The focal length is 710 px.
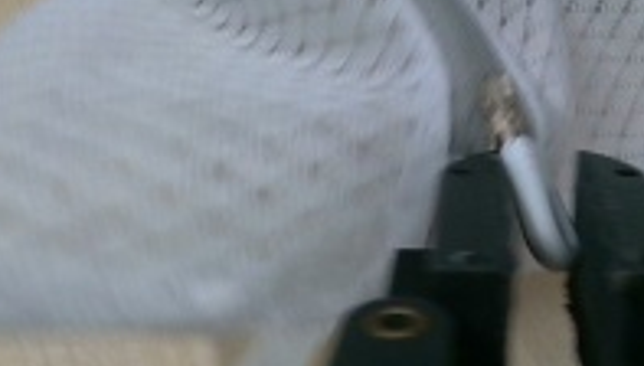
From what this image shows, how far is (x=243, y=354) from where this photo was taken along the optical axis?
14.7 cm

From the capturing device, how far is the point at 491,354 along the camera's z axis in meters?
0.070

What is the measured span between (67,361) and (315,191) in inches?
2.81

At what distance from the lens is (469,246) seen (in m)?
0.072

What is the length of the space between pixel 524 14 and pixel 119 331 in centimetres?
10.4

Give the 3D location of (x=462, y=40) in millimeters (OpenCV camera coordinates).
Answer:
(23, -24, 116)

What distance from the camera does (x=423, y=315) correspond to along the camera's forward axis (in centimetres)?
6.6

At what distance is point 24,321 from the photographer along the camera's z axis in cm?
16.1

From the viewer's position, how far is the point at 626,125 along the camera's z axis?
0.513ft

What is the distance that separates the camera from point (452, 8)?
117 millimetres

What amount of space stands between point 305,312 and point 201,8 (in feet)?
0.241

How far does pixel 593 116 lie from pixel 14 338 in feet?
0.438

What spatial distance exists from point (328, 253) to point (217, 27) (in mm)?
61

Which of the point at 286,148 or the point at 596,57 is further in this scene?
the point at 596,57

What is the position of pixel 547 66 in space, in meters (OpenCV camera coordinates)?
(0.037, -0.019, 0.112)

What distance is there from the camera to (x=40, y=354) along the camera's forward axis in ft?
0.530

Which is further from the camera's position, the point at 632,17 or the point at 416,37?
the point at 632,17

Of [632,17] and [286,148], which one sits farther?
[632,17]

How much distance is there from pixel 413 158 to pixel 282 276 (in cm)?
3.0

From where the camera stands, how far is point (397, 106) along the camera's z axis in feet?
0.393

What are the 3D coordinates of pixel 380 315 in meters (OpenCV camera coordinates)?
(0.006, 0.012, 0.067)
